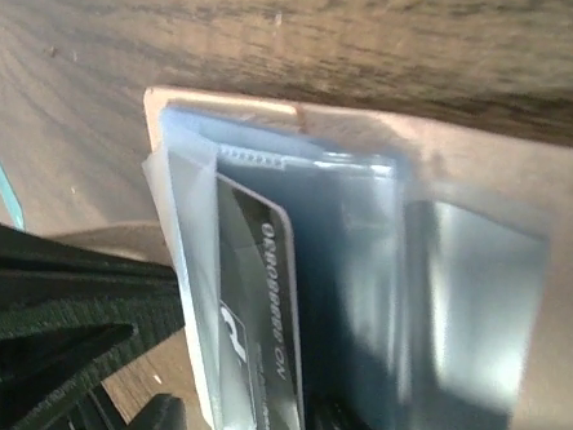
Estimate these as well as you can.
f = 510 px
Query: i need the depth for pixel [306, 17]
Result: 0.078 metres
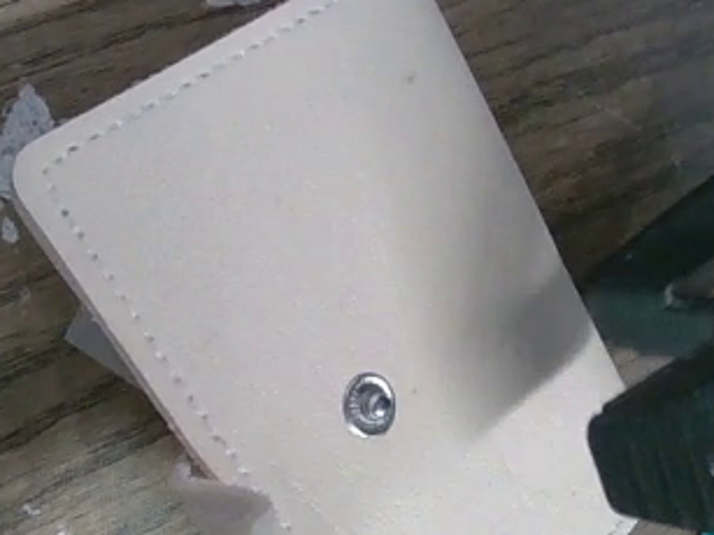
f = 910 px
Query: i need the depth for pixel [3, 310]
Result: 0.128 metres
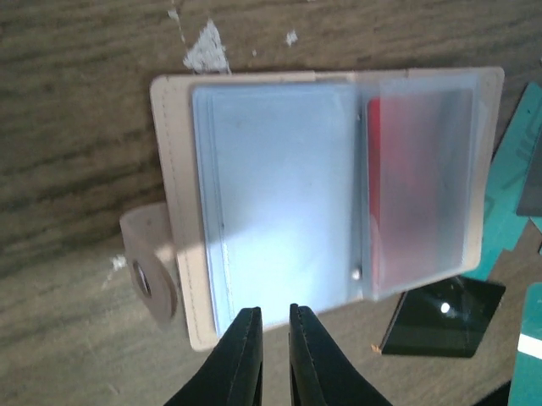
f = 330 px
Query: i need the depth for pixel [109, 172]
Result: 0.108 metres
